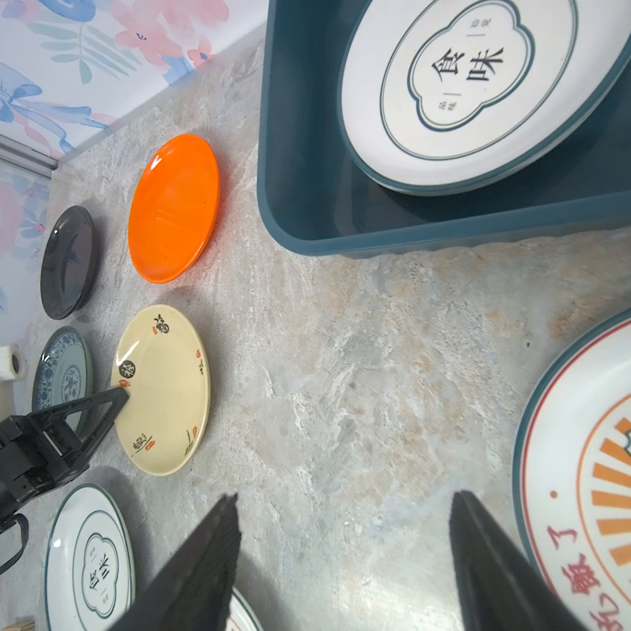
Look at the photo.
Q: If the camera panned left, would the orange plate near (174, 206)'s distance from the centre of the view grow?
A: No.
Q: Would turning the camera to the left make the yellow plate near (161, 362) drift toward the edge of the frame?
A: No.
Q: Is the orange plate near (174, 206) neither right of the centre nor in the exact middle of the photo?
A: Yes.
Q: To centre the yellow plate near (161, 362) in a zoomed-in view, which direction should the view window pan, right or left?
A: Left.
